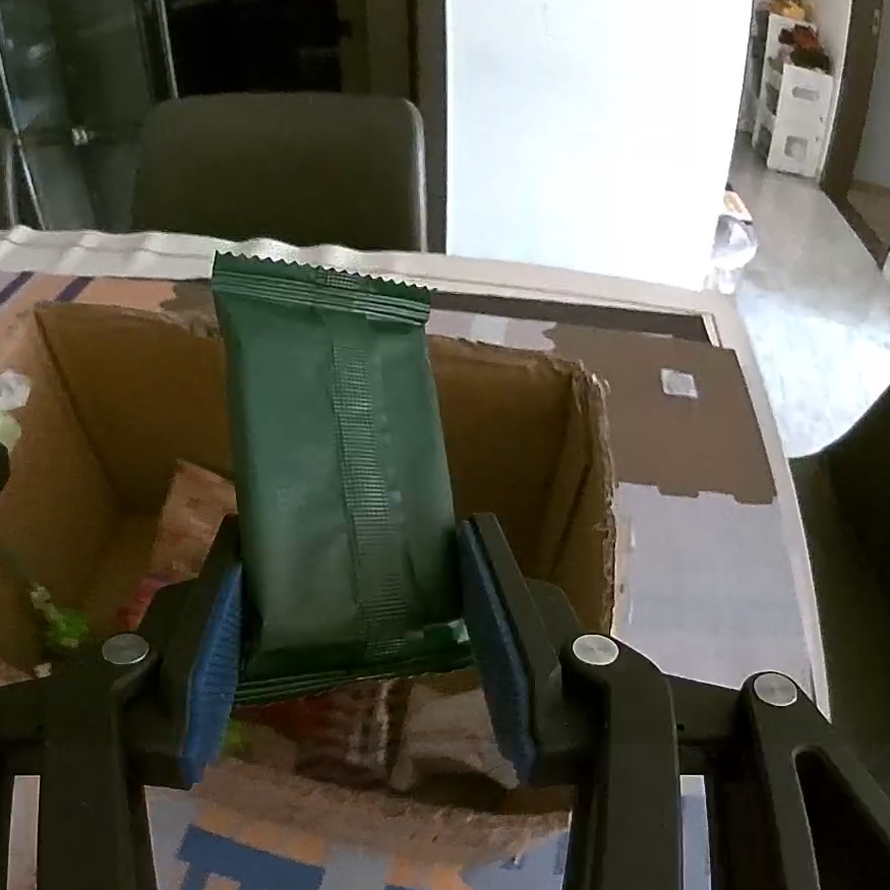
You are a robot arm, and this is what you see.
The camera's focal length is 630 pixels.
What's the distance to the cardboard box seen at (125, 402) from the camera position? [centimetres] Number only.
27
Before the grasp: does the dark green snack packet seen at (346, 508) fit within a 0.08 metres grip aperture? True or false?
true
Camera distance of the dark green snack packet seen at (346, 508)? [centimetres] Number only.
11
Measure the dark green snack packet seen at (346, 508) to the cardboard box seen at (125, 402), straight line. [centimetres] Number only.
19
